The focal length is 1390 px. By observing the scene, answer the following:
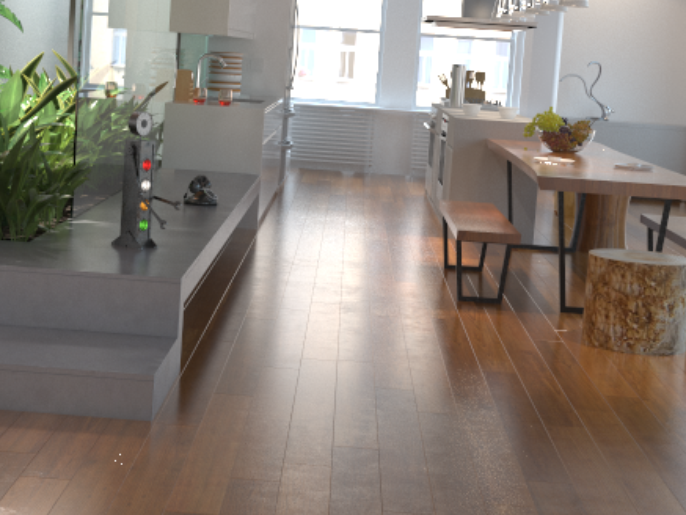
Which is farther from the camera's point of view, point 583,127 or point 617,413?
point 583,127

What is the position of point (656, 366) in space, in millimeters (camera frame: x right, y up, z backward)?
(1315, -455, -5933)

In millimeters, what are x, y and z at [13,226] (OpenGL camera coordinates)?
(-1410, 131, -5903)

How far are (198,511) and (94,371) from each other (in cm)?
95

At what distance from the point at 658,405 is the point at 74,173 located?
2691 millimetres

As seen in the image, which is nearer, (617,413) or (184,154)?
(617,413)

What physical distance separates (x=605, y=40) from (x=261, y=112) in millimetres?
5521

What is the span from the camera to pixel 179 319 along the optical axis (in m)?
5.09

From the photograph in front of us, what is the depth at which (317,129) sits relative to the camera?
1437 centimetres

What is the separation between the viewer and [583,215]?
9406 mm

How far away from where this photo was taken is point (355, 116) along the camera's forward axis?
46.7ft

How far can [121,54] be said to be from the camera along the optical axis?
24.4ft

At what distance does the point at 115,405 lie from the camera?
4.51 m

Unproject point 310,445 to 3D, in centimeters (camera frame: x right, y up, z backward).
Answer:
(-10, -58, -438)

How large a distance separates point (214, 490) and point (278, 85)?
813 centimetres

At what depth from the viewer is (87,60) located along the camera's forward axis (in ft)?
21.3

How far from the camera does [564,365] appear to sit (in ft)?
19.1

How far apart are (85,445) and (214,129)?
5283mm

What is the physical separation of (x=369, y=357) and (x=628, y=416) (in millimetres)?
1133

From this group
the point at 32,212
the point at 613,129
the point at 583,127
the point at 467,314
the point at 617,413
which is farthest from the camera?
the point at 613,129

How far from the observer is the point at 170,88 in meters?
9.57

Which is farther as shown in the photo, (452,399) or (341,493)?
(452,399)

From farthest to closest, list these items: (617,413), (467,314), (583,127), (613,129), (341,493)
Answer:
(613,129) > (583,127) > (467,314) > (617,413) > (341,493)
